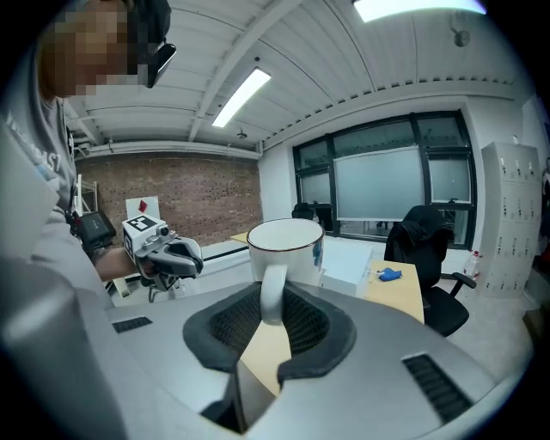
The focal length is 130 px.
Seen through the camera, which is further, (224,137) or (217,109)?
(224,137)

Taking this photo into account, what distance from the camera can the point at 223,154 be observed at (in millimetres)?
2837

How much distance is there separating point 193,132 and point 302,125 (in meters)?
2.189

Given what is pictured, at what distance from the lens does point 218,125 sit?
1.699 m

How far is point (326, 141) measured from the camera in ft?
8.051

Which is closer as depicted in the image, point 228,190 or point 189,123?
point 189,123

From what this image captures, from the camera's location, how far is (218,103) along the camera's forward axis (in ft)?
5.240

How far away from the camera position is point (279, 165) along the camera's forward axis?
10.476 feet

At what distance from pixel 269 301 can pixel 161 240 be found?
0.819 feet

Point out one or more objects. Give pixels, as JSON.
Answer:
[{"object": "black office chair", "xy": [430, 253]}, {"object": "cup", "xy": [284, 244]}]

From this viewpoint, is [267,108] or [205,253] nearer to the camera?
[267,108]

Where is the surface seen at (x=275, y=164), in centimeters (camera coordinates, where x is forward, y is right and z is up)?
(328.3, 3.8, 141.8)

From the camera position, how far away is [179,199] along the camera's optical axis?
2401 millimetres

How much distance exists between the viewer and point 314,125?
220.1cm

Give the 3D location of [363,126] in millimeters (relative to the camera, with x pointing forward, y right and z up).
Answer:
(1885, 1722, 1753)

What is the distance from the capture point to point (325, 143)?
8.535ft

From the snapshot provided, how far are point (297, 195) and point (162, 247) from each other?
3.215 meters

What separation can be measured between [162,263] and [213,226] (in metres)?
3.060
